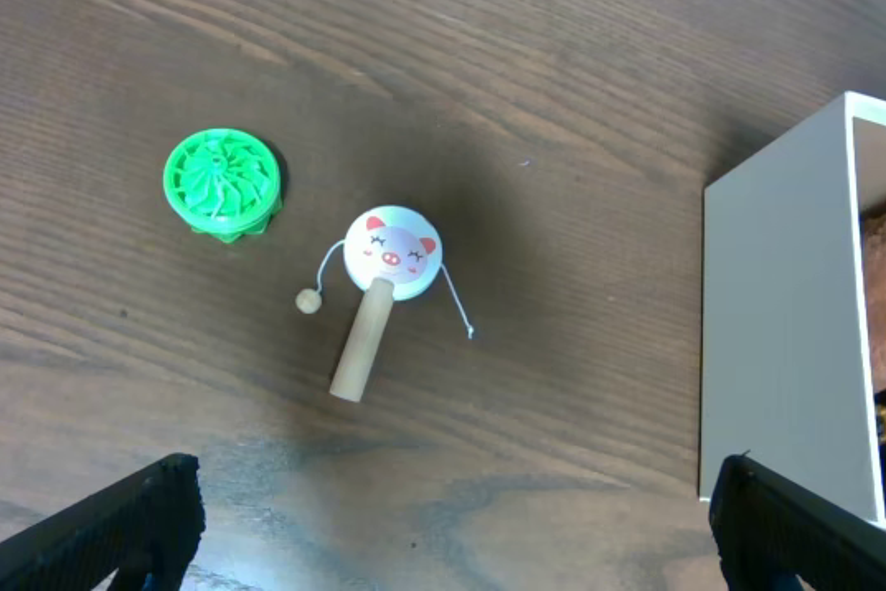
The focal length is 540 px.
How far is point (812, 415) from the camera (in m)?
0.22
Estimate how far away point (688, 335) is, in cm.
30.7
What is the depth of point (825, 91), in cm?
38.3
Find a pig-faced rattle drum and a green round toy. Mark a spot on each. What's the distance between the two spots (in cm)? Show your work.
Pig-faced rattle drum: at (391, 243), depth ~ 27.2 cm
Green round toy: at (223, 170), depth ~ 24.7 cm
Difference across the image ~ 8.2 cm
Depth difference = 27.2 - 24.7 = 2.5 cm
Straight-line distance = sqrt(difference across the image**2 + depth difference**2) = sqrt(8.2**2 + 2.5**2) = 8.6 cm
